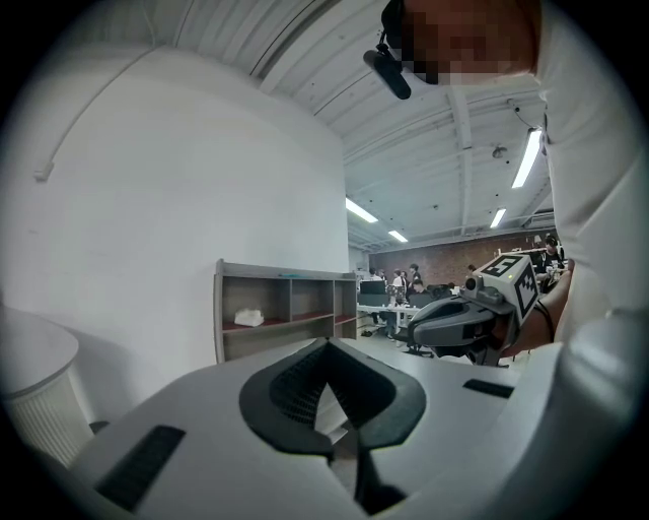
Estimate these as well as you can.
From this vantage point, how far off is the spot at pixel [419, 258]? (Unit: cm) Its depth is about 485 cm.
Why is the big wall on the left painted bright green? The big wall on the left is actually white, not green.
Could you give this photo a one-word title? Workspace
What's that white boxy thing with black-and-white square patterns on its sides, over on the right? It's part of a hand-held gripper device, covered in black-and-white visual markers.
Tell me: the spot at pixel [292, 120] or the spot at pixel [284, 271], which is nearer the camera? Pretty sure it's the spot at pixel [284, 271].
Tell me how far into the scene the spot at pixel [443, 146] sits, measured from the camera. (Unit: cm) Depth: 145 cm.
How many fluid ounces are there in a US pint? There are 16 US fluid ounces in a US pint.
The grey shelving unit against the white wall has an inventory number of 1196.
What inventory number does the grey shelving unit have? The grey shelving unit's inventory number is 1196.
